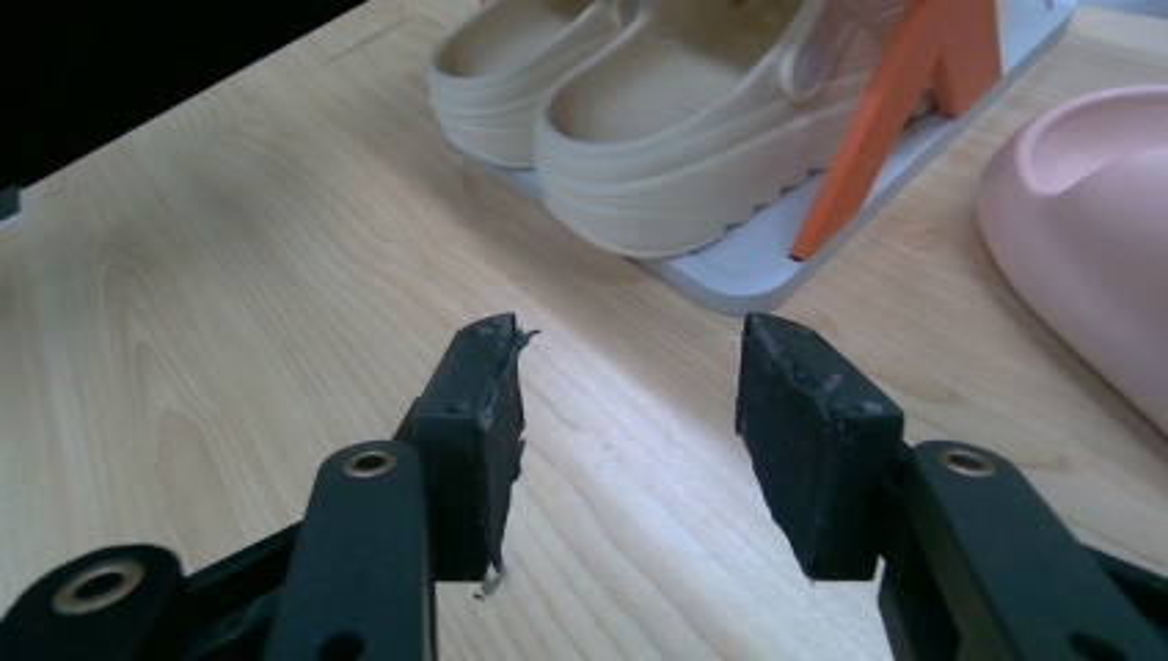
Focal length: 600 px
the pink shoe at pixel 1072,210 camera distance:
18.4cm
